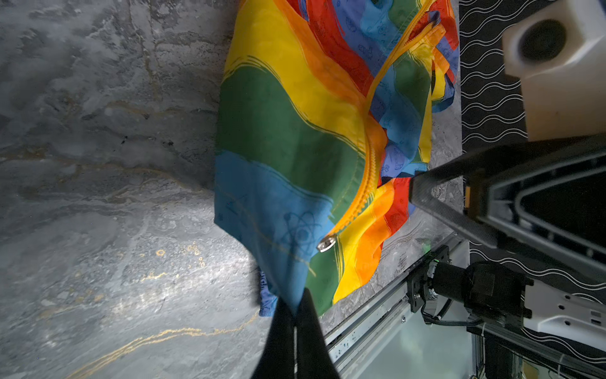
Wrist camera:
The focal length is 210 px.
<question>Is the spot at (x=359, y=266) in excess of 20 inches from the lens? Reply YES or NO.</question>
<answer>NO.</answer>
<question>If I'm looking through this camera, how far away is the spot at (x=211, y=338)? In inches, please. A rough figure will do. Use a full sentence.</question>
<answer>The estimated depth of the spot at (x=211, y=338) from the camera is 7 inches.</answer>
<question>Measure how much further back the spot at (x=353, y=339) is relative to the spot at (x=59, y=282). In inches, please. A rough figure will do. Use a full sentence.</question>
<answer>Relative to the camera, the spot at (x=353, y=339) is deeper than the spot at (x=59, y=282) by 7 inches.</answer>
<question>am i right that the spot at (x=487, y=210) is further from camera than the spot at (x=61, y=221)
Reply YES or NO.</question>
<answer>NO.</answer>
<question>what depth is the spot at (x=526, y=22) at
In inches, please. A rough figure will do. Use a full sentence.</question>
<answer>From where the picture was taken, the spot at (x=526, y=22) is about 5 inches away.</answer>
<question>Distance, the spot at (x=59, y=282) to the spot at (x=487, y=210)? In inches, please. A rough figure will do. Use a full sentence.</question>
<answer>The distance of the spot at (x=59, y=282) from the spot at (x=487, y=210) is about 9 inches.</answer>
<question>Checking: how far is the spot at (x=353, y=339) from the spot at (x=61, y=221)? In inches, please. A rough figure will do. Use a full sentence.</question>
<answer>The actual distance between the spot at (x=353, y=339) and the spot at (x=61, y=221) is close to 14 inches.</answer>
